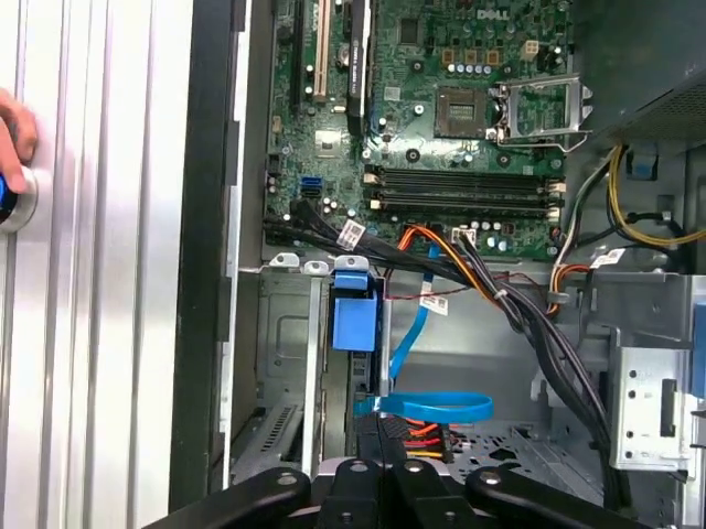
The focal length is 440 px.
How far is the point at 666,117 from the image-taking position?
0.285 m

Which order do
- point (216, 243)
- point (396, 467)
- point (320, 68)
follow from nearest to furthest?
point (396, 467) → point (216, 243) → point (320, 68)

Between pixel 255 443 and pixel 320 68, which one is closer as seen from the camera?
pixel 255 443

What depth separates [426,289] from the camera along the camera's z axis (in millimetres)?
316

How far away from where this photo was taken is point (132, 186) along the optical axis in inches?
15.24

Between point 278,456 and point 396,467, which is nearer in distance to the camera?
point 396,467

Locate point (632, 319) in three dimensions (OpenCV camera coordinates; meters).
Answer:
(0.169, 0.030, 0.259)

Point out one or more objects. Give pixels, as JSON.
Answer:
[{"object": "blue ribbon cable", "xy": [425, 407]}]

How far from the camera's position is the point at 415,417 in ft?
0.701

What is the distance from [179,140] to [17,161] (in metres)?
0.132

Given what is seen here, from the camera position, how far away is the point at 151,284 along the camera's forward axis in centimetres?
38.6

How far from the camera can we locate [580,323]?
29.3 centimetres

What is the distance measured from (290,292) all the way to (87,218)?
0.195m

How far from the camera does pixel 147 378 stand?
15.18 inches

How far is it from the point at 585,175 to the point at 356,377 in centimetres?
27.4

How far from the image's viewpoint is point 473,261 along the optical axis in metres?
0.312

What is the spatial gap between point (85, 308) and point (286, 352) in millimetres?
185

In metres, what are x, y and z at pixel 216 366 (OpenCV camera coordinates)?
(-0.064, 0.047, 0.210)
